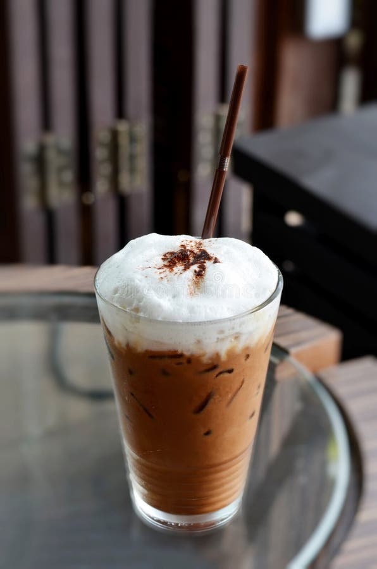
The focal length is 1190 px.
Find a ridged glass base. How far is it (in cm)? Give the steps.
Location: (184, 520)
Endpoints: (136, 513), (231, 519)
Span in pixels = √((231 − 136)² + (519 − 513)²) = 95 px
Actual span ≈ 5.2 cm
Distance = focal length × actual span ÷ span in pixels = 1190 × 5.2 ÷ 95 = 65.1 cm
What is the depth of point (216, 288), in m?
0.574
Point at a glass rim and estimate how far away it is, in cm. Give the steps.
Location: (196, 322)
Endpoints: (105, 303), (276, 298)
Span in pixels = √((276 − 105)² + (303 − 298)²) = 171 px
Actual span ≈ 8.2 cm
Distance = focal length × actual span ÷ span in pixels = 1190 × 8.2 ÷ 171 = 57.1 cm
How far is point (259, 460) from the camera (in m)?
0.738
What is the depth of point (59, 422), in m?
0.869
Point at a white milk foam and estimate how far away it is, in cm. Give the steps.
Location: (187, 293)
Endpoints: (97, 295), (278, 298)
Span in pixels = √((278 − 97)² + (298 − 295)²) = 181 px
Actual span ≈ 8.8 cm
Distance = focal length × actual span ÷ span in pixels = 1190 × 8.8 ÷ 181 = 57.9 cm
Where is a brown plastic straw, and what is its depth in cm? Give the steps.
Location: (224, 153)
Endpoints: (207, 238), (243, 65)
Span in pixels = √((243 − 207)² + (238 − 65)²) = 177 px
Actual span ≈ 8.9 cm
Distance = focal length × actual span ÷ span in pixels = 1190 × 8.9 ÷ 177 = 59.8 cm
